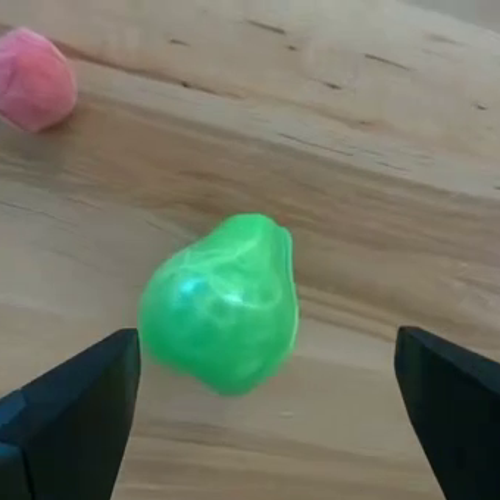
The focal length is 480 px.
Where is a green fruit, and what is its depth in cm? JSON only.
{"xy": [219, 303], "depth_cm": 13.0}
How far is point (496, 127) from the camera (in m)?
0.176
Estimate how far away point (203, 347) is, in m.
0.131
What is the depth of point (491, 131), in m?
0.176
